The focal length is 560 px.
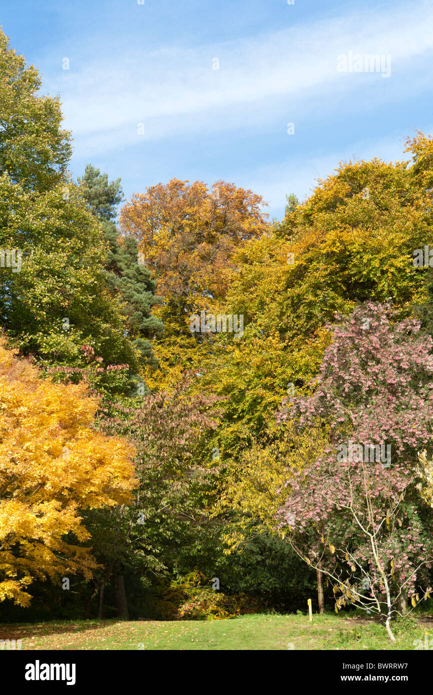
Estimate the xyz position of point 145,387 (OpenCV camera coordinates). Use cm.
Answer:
(-330, 185, 2631)

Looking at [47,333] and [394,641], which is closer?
[394,641]

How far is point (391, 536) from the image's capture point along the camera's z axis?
38.4 ft

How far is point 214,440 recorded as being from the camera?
77.8ft

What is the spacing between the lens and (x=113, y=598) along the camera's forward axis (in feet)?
64.9

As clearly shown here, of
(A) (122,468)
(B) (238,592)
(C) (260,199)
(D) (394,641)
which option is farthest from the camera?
(C) (260,199)

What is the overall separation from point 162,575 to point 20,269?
11.2m

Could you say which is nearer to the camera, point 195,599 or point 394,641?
point 394,641

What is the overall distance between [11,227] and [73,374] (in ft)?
19.2

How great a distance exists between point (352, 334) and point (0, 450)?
843 centimetres

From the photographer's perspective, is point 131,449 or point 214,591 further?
point 214,591

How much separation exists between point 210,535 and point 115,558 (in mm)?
3891

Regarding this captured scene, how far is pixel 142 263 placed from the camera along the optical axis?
32.7 m

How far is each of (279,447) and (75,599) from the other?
27.4 ft

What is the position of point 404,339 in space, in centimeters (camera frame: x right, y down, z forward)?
(461, -20, 1385)

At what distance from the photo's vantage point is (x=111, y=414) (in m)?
20.6

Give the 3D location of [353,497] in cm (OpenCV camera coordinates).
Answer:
(266, 292, 1097)

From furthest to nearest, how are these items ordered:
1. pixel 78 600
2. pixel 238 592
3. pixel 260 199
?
pixel 260 199
pixel 238 592
pixel 78 600

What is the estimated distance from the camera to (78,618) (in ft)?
54.7

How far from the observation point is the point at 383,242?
23828 millimetres

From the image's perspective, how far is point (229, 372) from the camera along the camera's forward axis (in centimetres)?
2578

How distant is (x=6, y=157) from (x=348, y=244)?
1454cm

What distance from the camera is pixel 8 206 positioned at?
2028cm
